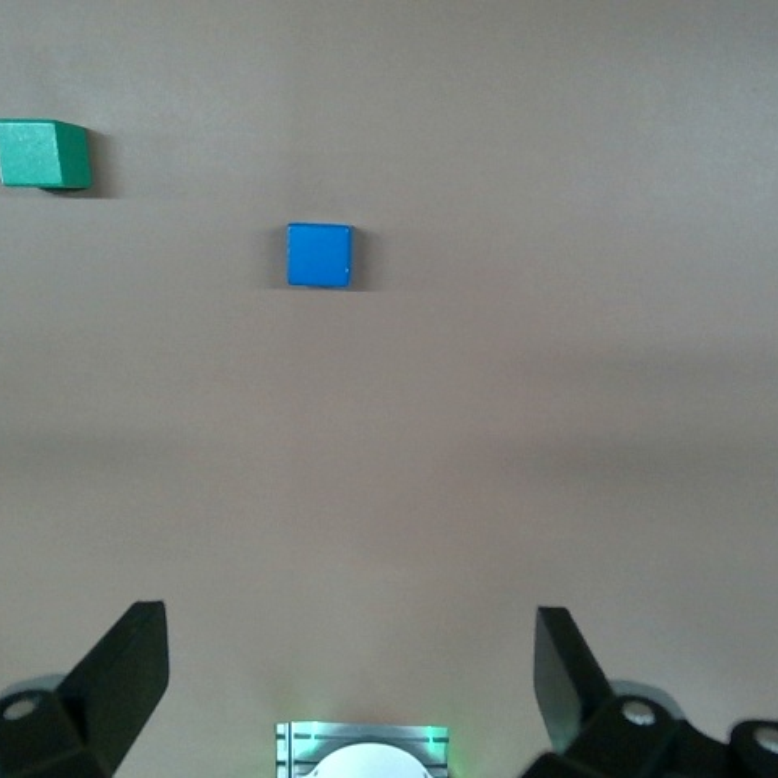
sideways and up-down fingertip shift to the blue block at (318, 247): Left: 5.2 cm; up: 13.6 cm
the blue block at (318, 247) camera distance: 51.3 cm
